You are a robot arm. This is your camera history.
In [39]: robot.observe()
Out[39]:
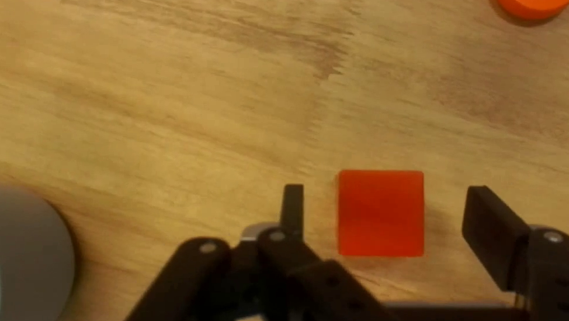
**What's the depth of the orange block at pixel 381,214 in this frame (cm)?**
16.2 centimeters.

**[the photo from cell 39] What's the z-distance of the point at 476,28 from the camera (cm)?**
19.0 centimeters.

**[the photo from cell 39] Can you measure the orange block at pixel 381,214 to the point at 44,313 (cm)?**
13.5 centimeters.

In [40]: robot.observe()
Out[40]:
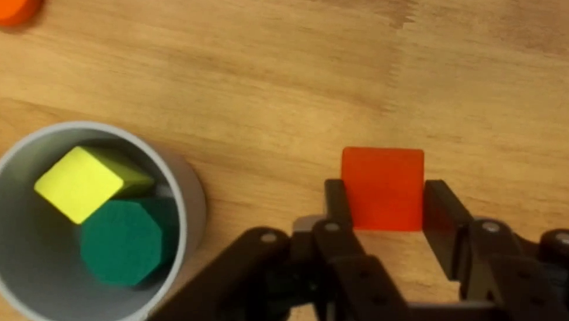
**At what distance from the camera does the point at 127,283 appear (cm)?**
19.4 centimeters.

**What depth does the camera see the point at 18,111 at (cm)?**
24.0 centimeters.

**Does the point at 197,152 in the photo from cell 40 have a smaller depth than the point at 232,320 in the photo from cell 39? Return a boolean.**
False

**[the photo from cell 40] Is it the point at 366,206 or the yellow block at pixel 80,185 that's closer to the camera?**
The point at 366,206.

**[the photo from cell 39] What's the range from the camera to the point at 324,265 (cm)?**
10.0 centimeters.

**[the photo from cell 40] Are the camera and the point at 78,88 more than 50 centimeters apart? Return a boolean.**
False

